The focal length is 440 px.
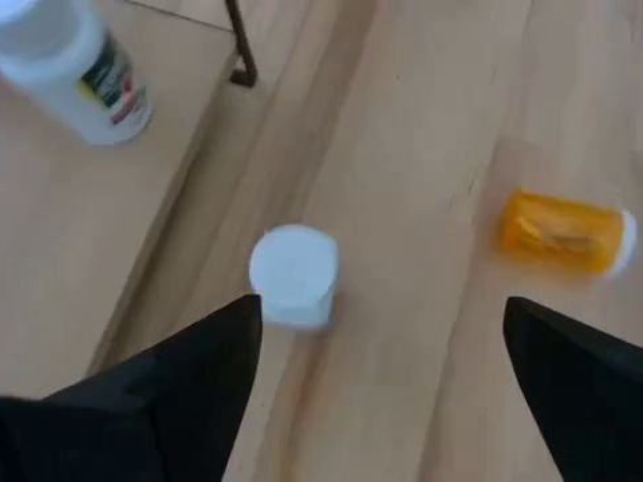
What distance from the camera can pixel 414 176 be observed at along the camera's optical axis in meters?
0.29

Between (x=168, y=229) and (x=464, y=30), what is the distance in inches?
10.29

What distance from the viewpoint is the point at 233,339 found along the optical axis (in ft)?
0.28

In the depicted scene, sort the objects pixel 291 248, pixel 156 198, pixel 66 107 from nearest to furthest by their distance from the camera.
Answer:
pixel 291 248 < pixel 66 107 < pixel 156 198

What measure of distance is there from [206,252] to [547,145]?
0.807 ft

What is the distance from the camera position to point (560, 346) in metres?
0.08

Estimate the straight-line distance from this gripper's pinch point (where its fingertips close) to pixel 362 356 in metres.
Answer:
0.17

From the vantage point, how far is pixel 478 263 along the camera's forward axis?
10.92 inches

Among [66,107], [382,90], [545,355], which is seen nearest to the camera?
[545,355]

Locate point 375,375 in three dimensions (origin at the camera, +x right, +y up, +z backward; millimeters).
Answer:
(34, -83, -264)

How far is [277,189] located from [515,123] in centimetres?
17.5

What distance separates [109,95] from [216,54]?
0.08 meters

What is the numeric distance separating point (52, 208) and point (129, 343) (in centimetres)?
9.1

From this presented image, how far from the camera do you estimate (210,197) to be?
0.30m

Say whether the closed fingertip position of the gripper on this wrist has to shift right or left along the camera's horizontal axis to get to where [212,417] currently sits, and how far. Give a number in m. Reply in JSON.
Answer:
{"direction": "left", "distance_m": 0.037}

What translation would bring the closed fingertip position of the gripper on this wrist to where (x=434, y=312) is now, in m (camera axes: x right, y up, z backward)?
(0.054, -0.026, -0.163)

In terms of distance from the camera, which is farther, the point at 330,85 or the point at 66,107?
the point at 330,85

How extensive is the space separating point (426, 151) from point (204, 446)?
26.2 cm

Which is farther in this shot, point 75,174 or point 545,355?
point 75,174

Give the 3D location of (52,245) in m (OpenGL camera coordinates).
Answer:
(-0.147, -0.003, -0.247)

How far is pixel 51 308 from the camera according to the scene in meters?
0.24

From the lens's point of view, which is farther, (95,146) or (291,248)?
(95,146)

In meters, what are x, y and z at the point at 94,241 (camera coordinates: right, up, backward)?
(-0.124, 0.000, -0.247)

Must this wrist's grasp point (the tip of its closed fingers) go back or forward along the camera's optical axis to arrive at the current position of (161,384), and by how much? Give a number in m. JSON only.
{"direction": "back", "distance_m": 0.044}

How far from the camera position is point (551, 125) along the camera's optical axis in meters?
0.30

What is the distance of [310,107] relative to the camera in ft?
1.02

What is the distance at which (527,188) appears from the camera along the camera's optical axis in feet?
0.95
